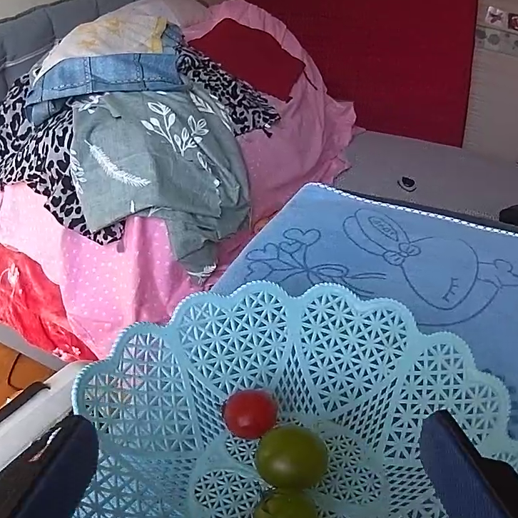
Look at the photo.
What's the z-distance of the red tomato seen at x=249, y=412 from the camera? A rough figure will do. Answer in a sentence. The estimated depth of the red tomato seen at x=249, y=412 from the camera is 23 centimeters.
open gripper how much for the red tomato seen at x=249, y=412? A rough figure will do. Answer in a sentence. From the image, the width of the red tomato seen at x=249, y=412 is estimated at 3 centimeters.
